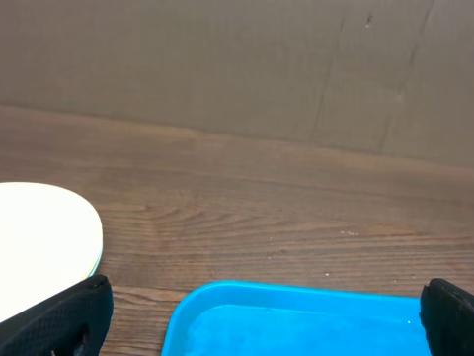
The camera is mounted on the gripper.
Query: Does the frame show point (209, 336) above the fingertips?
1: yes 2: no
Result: 2
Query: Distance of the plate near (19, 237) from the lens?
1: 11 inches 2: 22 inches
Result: 1
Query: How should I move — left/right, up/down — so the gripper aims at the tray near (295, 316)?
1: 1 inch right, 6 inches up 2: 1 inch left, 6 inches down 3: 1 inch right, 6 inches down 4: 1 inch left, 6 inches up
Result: 3
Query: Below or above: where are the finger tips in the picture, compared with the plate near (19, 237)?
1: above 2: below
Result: 2
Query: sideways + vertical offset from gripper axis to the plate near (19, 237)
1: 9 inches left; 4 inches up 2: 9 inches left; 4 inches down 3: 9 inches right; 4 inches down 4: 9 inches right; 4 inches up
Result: 2
